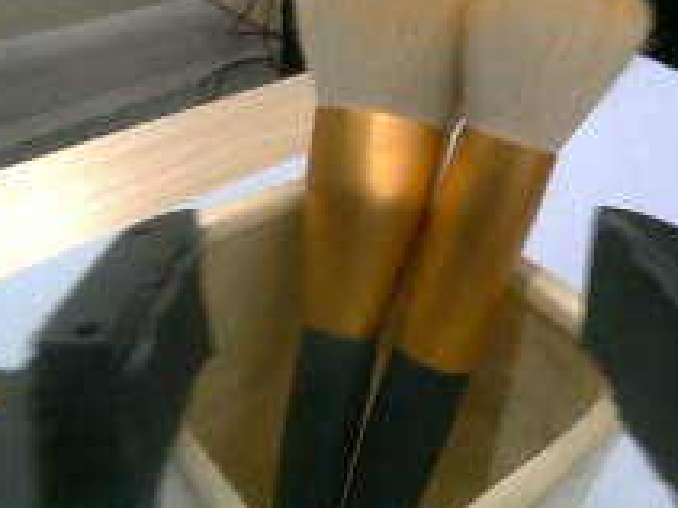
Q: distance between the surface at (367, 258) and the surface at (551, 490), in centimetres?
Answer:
5.4 cm.
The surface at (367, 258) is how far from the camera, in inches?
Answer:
5.5 in.
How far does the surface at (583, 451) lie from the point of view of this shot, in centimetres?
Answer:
10.1 cm.
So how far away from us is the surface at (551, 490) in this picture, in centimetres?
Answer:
10.7 cm.
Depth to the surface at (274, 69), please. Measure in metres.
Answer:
1.906 m.
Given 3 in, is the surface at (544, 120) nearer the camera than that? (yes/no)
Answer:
No.
